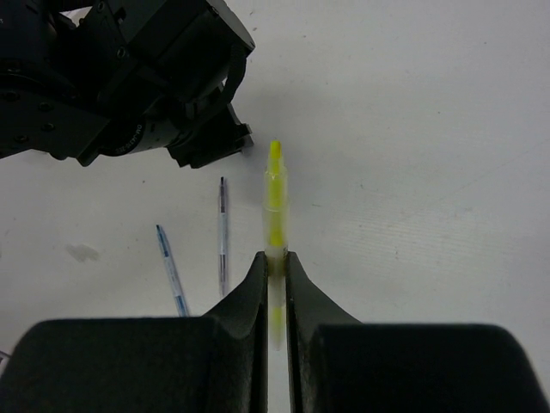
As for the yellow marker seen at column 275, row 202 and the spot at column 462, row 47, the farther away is the spot at column 462, row 47.
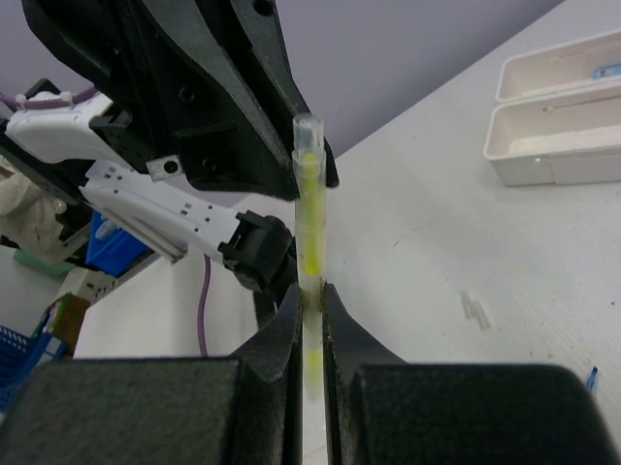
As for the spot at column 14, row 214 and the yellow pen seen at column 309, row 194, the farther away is the spot at column 14, row 214.
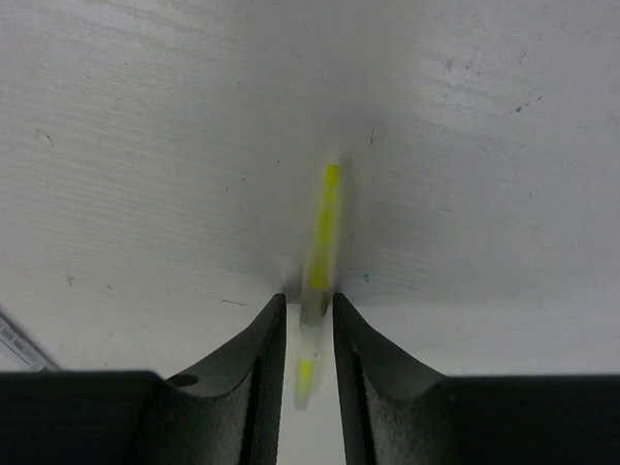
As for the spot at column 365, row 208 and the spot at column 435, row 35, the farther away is the spot at column 365, row 208.
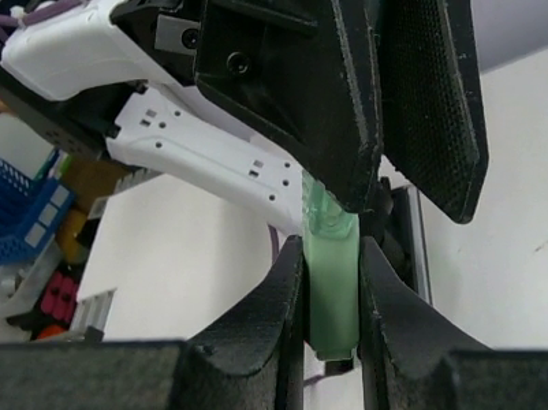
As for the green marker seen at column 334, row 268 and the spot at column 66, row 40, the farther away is the spot at column 66, row 40.
